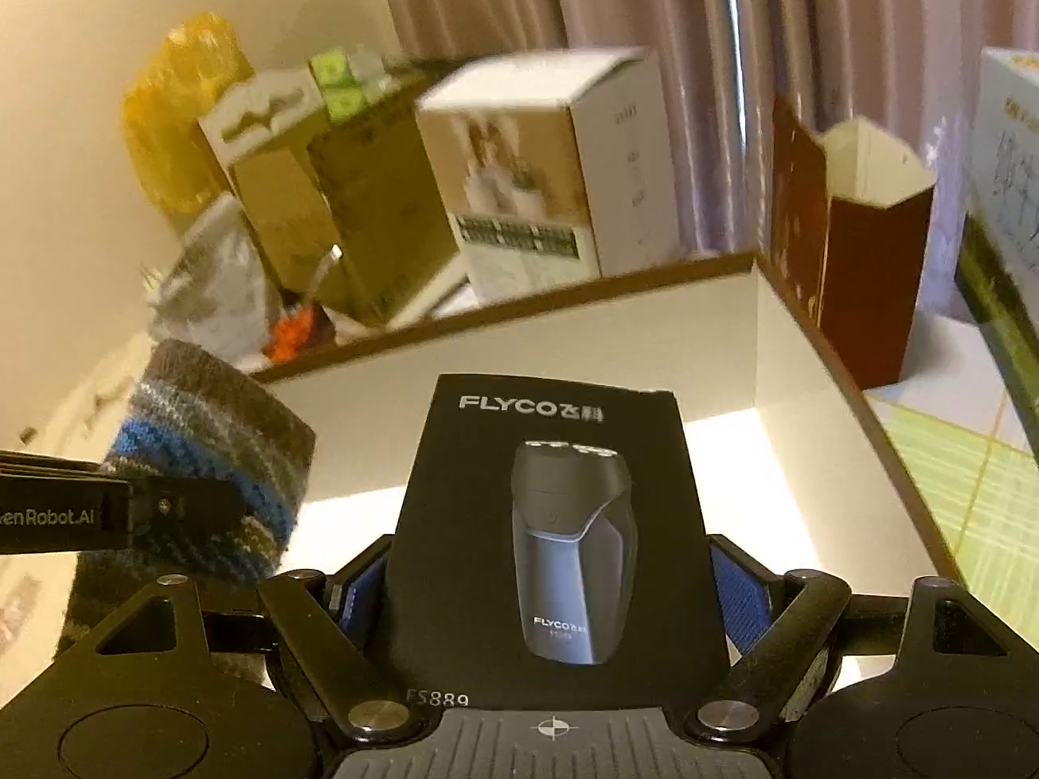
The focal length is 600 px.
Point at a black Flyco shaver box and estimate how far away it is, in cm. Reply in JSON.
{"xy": [552, 570], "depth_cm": 11.6}
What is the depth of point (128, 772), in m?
0.039
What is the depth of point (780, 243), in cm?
35.7
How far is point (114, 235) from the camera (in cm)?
118.7
